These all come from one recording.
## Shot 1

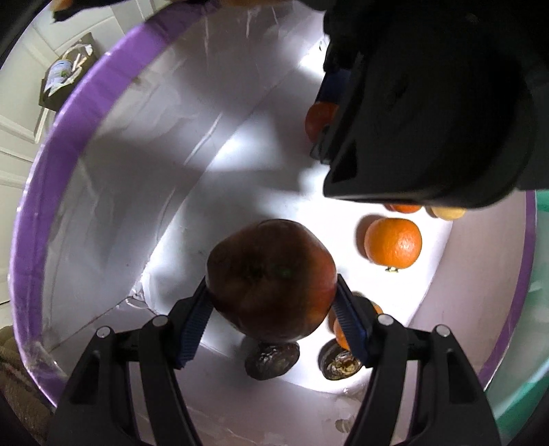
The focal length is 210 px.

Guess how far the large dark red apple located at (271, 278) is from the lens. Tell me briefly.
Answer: Somewhere near 8.2cm.
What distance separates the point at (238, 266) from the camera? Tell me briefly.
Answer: Roughly 8.7cm.
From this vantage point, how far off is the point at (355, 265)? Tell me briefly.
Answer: Around 17.2cm.
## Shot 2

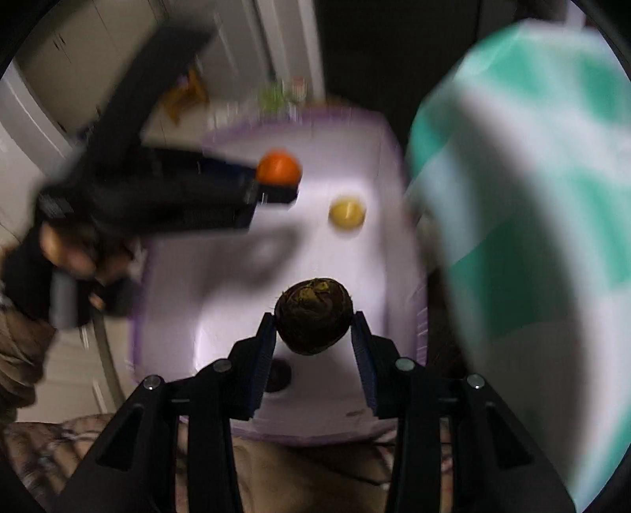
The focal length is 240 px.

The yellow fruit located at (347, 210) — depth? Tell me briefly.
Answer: Somewhere near 30.0cm.
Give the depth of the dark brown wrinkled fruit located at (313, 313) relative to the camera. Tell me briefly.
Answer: Approximately 10.9cm.
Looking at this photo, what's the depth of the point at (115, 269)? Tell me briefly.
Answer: 9.9cm from the camera.
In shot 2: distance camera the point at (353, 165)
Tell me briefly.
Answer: The camera is 30.6cm from the point at (353, 165).
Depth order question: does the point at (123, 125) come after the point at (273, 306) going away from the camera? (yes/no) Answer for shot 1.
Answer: no
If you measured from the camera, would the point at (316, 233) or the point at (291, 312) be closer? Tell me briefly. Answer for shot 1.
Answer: The point at (291, 312) is closer.
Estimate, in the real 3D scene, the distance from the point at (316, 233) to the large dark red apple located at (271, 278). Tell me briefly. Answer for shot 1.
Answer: Straight line: 9.5cm.
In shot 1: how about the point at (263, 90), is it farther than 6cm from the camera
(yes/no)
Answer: yes
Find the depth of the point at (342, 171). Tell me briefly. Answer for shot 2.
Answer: Estimated at 32.1cm.
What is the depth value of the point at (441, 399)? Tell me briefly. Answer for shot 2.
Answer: It's roughly 6.2cm from the lens.
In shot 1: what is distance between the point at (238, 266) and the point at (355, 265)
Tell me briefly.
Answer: That's roughly 12.2cm.
